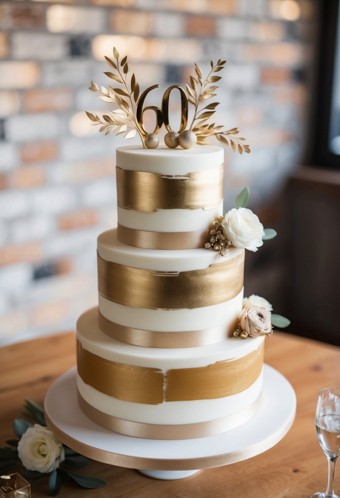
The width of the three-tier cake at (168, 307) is 21.9cm.
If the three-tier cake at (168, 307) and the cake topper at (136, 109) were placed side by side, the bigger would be the three-tier cake.
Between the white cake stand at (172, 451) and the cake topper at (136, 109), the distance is 45.8cm.
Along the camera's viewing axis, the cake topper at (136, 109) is 117.1cm out.
